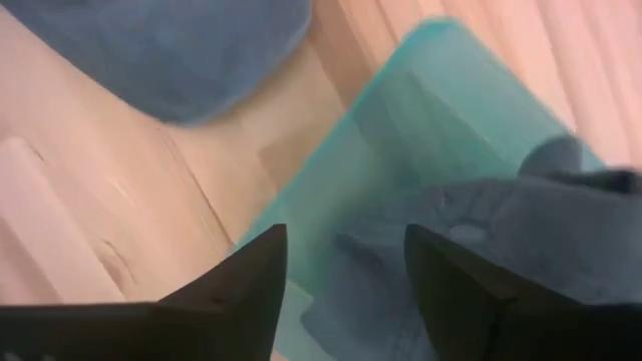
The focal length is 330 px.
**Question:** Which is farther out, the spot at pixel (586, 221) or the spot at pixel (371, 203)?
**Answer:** spot at pixel (371, 203)

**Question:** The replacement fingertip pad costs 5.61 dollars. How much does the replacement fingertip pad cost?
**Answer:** 5.61 dollars

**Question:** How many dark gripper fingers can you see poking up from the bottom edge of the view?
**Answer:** There are two gripper fingers.

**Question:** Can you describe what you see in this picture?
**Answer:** A blurry view shows a teal bin on a wooden surface with dark grey-blue fabric in it, another piece of similar fabric beside it, and dark gripper fingers at the bottom.

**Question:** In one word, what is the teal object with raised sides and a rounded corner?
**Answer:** Bin

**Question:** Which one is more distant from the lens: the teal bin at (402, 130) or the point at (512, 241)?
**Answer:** teal bin

